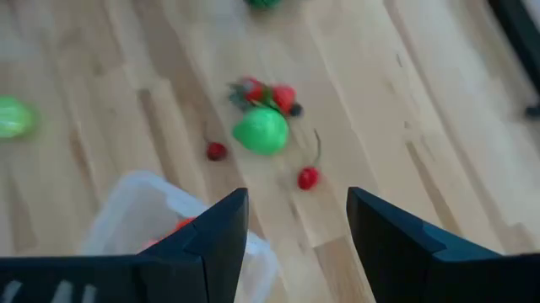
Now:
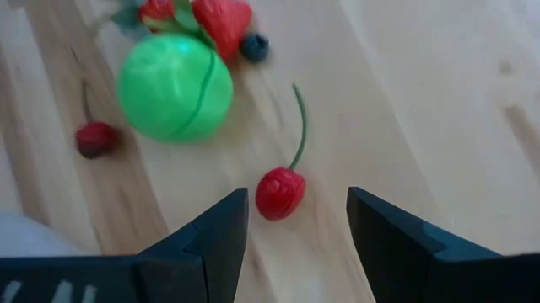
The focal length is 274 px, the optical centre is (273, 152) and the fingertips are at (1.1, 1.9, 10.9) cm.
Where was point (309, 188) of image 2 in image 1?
[322, 175]
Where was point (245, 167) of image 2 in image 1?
[291, 167]
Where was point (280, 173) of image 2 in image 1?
[309, 169]
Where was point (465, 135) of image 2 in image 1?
[390, 154]
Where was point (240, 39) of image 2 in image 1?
[291, 107]
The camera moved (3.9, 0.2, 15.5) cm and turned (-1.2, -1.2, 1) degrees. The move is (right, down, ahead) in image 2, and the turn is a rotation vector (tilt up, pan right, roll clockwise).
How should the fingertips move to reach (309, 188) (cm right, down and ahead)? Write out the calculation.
Same point in image 1: (322, 175)
Lens distortion: small, but the parallax is too slight for a reliable depth
Depth by eye ≈ 12.6 cm
Right of the camera = (x - centre x) × depth / focal length = (309 - 273) × 12.6 / 274 = 1.7 cm
Down from the camera = (y - centre y) × depth / focal length = (188 - 152) × 12.6 / 274 = 1.7 cm
From the fingertips = (right, down, depth) - fingertips = (1.7, 1.7, 12.6) - (1.1, 1.9, 10.9) = (0.6, -0.2, 1.7) cm
Is that point where the fingertips would close? no
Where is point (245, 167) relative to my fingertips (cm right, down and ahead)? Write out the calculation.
Same point in image 1: (291, 167)
Lens distortion: small
With the camera's turn undone = (291, 167) rotated by (1.2, 1.2, -1) degrees = (297, 161)
Shift in x = 297 - 245 = 52 px
Pixels from centre = 297 - 273 = 24 px
Depth = (focal length × move right - pixels from centre × move ahead) / shift = (274 × 3.9 - 24 × 15.5) / 52 = (1068.6 - 372) / 52 = 696.6 / 52 = 13.4 cm
Right of the camera = (x - centre x) × depth / focal length = (245 - 273) × 13.4 / 274 = -1.4 cm
Down from the camera = (y - centre y) × depth / focal length = (167 - 152) × 13.4 / 274 = 0.7 cm
From the fingertips = (right, down, depth) - fingertips = (-1.4, 0.7, 13.4) - (1.1, 1.9, 10.9) = (-2.5, -1.2, 2.5) cm
Is that point where the fingertips would close? no
